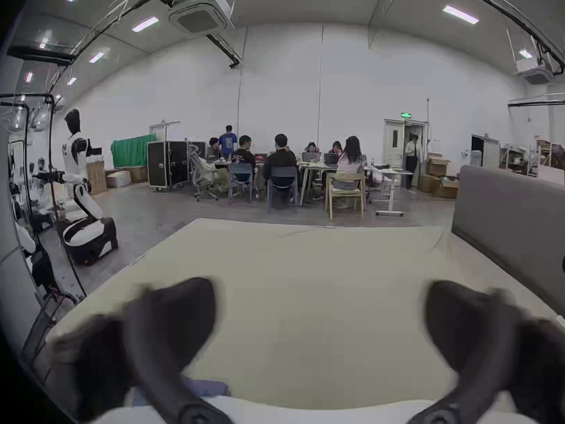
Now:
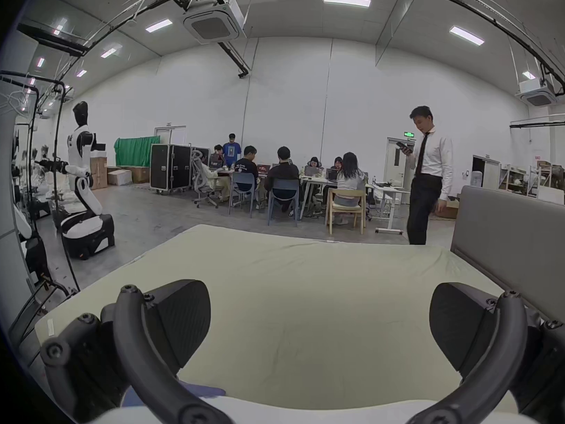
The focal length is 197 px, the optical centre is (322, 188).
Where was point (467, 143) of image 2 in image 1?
[466, 123]
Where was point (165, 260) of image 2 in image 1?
[167, 258]
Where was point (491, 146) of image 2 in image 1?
[490, 125]
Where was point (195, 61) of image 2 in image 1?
[185, 55]
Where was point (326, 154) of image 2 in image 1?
[324, 139]
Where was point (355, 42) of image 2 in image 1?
[346, 24]
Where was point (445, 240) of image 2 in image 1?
[447, 220]
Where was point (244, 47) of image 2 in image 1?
[234, 37]
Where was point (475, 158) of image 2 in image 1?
[474, 137]
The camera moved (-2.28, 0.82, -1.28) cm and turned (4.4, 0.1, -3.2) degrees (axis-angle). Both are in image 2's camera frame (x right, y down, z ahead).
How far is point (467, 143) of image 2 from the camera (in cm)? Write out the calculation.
In image 1: (466, 123)
Lens distortion: too large to triangulate
Depth by eye ≈ 599.2 cm
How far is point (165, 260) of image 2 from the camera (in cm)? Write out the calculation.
In image 1: (167, 258)
Lens distortion: too large to triangulate
Depth by eye ≈ 77.6 cm
